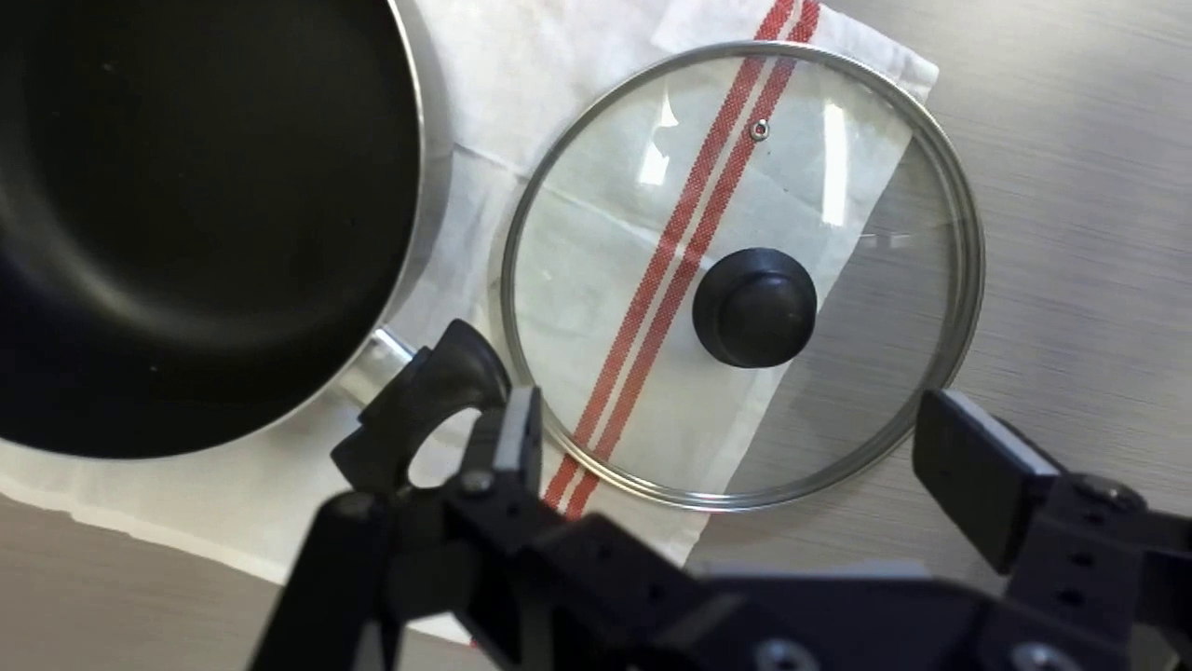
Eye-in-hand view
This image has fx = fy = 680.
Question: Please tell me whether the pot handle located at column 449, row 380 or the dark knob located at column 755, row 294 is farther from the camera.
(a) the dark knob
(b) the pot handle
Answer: (a)

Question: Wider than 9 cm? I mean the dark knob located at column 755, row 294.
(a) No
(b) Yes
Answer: (a)

